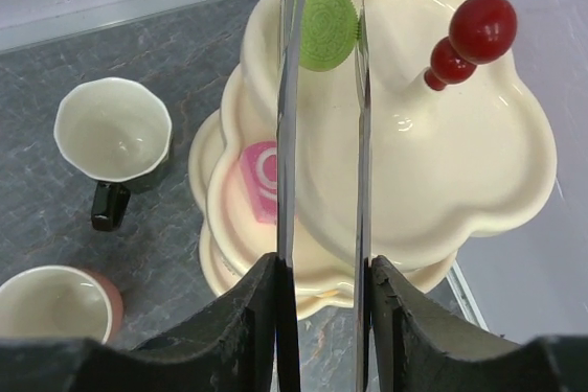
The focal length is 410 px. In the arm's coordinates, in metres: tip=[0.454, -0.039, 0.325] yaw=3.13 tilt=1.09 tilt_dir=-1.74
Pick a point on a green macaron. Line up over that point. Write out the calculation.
Green macaron: pixel (330, 15)
Spot straight below the gripper: (241, 283)
Gap right in the picture: about 0.010 m
Gap up in the picture: about 0.119 m
Picture right, in the arm's axes = (cos(yaw), sin(yaw)) = (cos(3.13), sin(3.13)) = (-1.000, 0.012)
Picture up, in the arm's axes = (-sin(yaw), cos(yaw)) = (-0.012, -1.000)
Move = gap right * picture right + gap up * picture up = 0.010 * (-1.000, 0.012) + 0.119 * (-0.012, -1.000) = (-0.011, -0.119) m
Goal = tip + move = (0.454, -0.039) + (-0.011, -0.119) = (0.443, -0.158) m
Length of the move = sqrt((-0.011)^2 + (-0.119)^2) = 0.120 m
Lined up already (within 0.02 m)? 0.120 >= 0.02, so no
